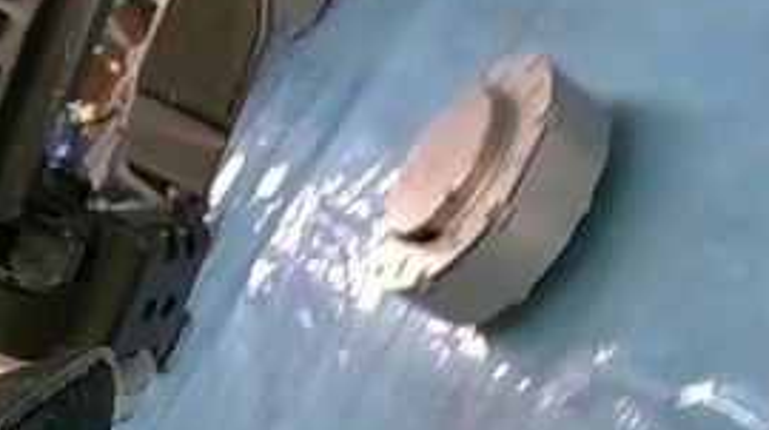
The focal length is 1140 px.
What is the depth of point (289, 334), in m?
0.564
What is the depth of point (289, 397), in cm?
52.3
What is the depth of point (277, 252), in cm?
64.9
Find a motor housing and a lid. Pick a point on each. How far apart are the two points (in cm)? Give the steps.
Motor housing: pixel (502, 200), depth ≈ 34.7 cm
Lid: pixel (462, 135), depth ≈ 37.8 cm
Offset across the image ≈ 2.5 cm
Depth offset = 37.8 - 34.7 = 3.1 cm
Straight-line distance = √(offset across the image² + depth offset²) = √(2.5² + 3.1²) = 4.0 cm
